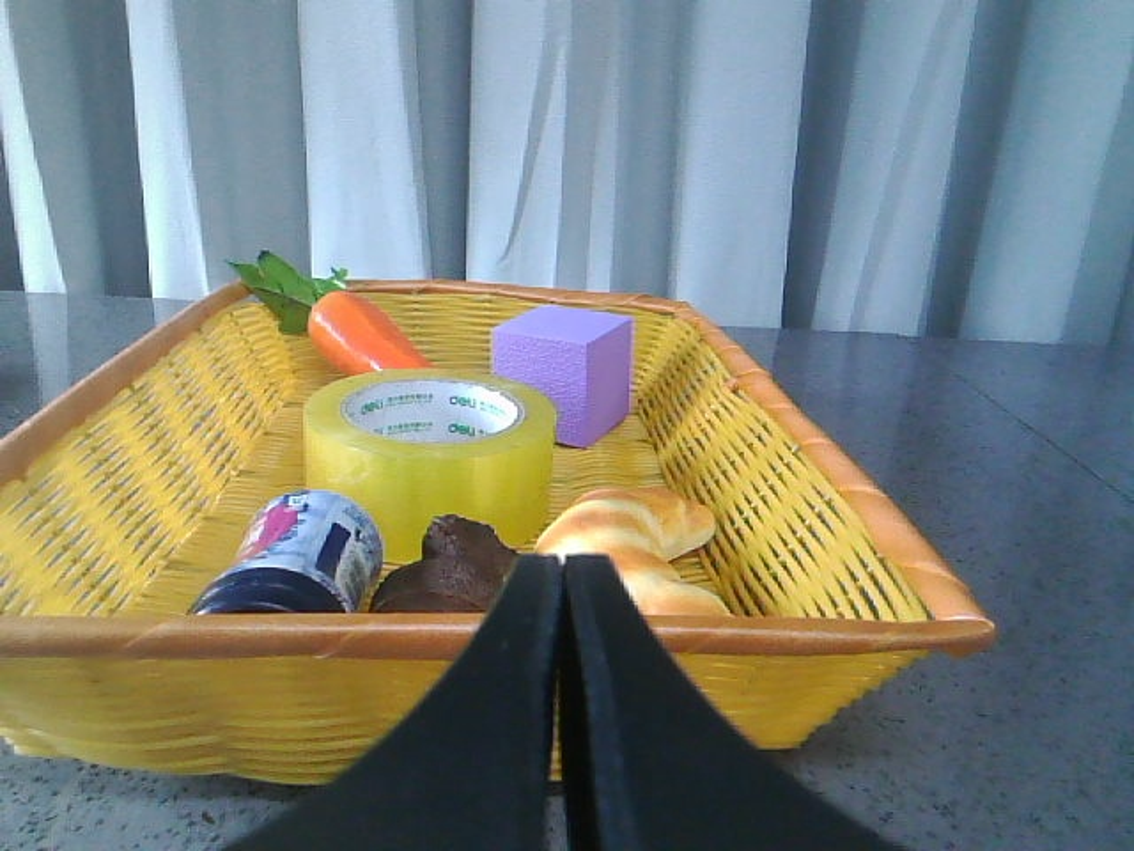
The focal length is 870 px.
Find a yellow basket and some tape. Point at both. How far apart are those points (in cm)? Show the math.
Yellow basket: pixel (851, 499), depth ~ 29.9 cm
Tape: pixel (429, 452), depth ~ 34.4 cm
Offset across the image ~ 15.1 cm
Depth offset = 34.4 - 29.9 = 4.5 cm
Straight-line distance = sqrt(offset across the image**2 + depth offset**2) = sqrt(15.1**2 + 4.5**2) = 15.8 cm
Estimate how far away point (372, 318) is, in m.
0.50
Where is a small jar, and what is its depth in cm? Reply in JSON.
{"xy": [293, 555], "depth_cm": 26.3}
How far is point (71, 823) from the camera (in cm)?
23.7
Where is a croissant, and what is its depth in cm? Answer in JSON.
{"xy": [624, 534], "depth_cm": 31.2}
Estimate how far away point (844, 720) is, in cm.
29.4
